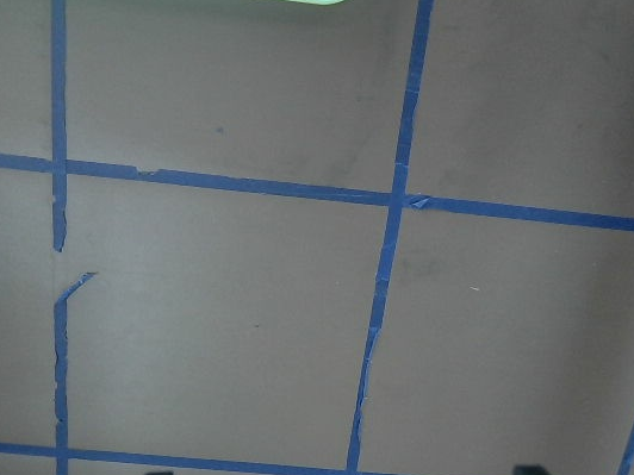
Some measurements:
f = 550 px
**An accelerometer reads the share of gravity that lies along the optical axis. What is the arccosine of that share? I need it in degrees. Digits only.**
13

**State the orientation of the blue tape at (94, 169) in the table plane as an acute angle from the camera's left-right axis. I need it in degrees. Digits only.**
6

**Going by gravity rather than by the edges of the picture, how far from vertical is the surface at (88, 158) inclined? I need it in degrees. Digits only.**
90

